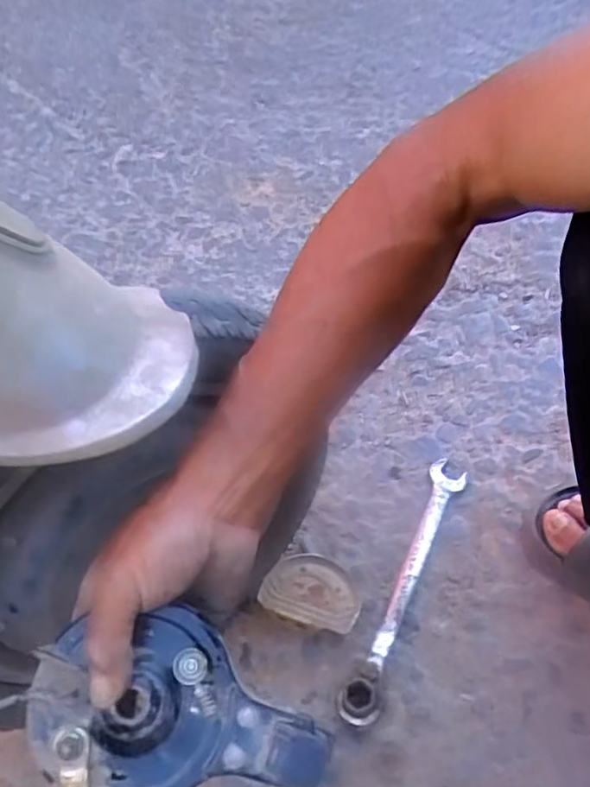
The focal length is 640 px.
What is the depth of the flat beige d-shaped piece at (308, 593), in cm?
60.9
